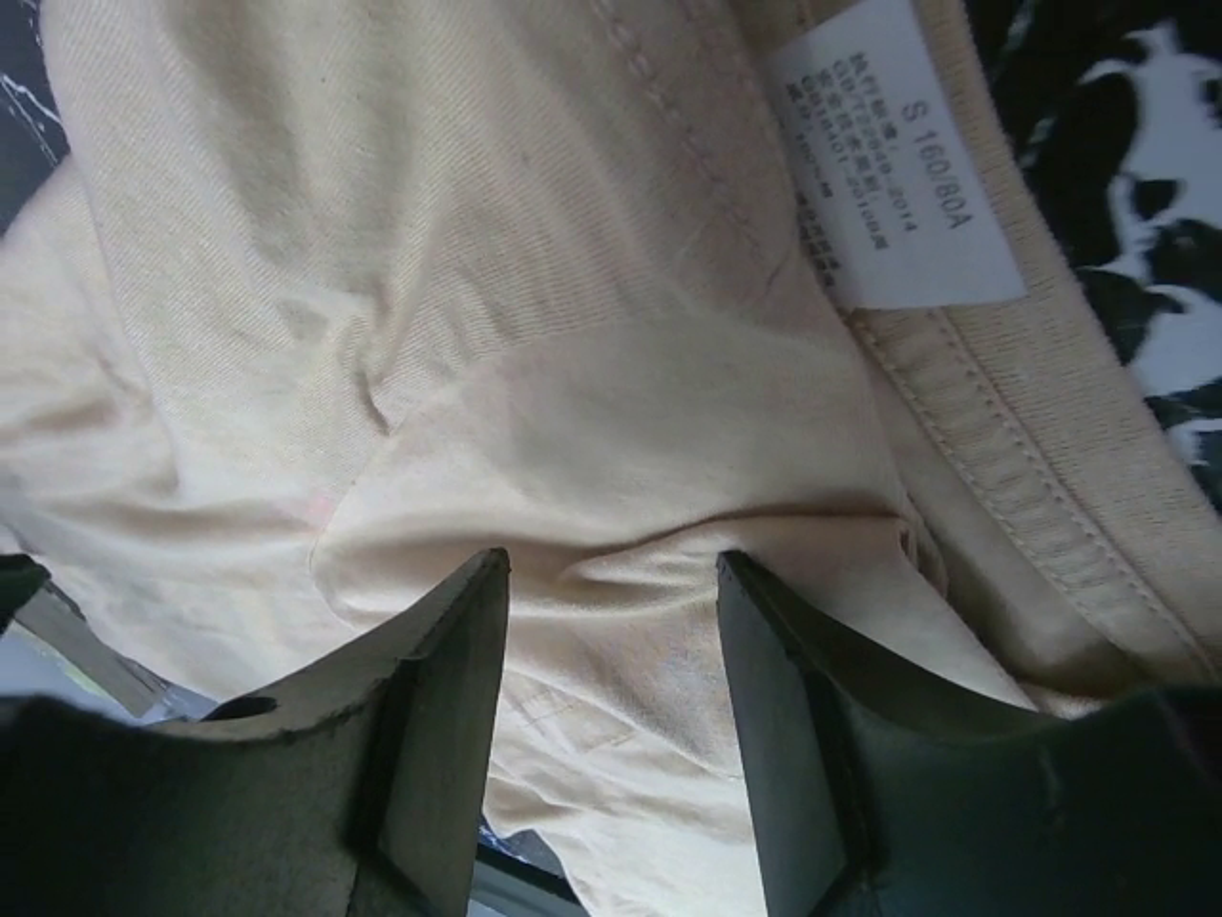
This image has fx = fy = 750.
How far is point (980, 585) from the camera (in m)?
0.123
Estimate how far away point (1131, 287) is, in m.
0.083
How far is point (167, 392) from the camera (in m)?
0.192
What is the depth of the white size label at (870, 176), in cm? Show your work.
Physical span: about 2.1 cm
Edge pixels: (801, 205), (960, 140)
Apparent span = sqrt((960 - 801)^2 + (205 - 140)^2) = 172 px
Distance = focal length * physical span / apparent span = 750 * 2.1 / 172 = 9.2 cm
